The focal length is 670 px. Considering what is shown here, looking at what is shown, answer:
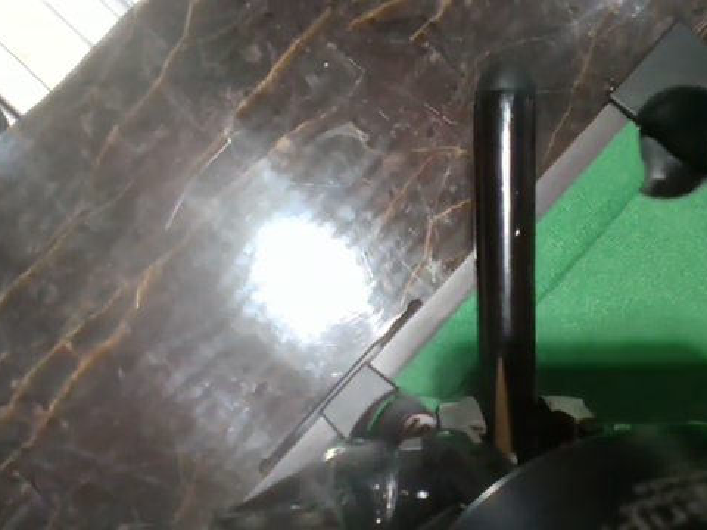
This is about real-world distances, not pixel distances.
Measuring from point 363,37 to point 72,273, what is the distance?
16.5 centimetres

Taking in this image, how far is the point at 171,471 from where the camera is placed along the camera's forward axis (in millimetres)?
290

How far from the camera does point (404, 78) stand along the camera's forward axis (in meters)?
0.302

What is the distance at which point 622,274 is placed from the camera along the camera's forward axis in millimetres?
234

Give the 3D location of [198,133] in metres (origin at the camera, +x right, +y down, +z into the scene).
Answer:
(-0.069, -0.059, 0.302)

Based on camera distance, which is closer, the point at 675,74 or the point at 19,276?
the point at 675,74

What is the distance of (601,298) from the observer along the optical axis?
233 mm

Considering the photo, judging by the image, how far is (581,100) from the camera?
299mm

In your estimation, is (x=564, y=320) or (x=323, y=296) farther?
(x=323, y=296)

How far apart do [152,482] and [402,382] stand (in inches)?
5.36

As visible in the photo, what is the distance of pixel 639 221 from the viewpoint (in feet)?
0.771

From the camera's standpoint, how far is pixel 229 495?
0.948ft

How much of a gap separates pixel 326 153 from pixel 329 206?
0.024 m

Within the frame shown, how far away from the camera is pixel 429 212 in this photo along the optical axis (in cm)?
29.7

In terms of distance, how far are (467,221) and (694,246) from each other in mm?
95

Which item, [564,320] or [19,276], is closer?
[564,320]

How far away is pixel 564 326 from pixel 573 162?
2.26 inches

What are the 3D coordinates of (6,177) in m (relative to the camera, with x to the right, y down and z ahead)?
(-0.151, -0.038, 0.303)

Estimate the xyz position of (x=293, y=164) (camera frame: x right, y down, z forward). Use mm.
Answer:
(-27, -45, 300)

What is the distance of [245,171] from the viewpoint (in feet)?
0.986

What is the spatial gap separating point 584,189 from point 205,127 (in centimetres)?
16.9
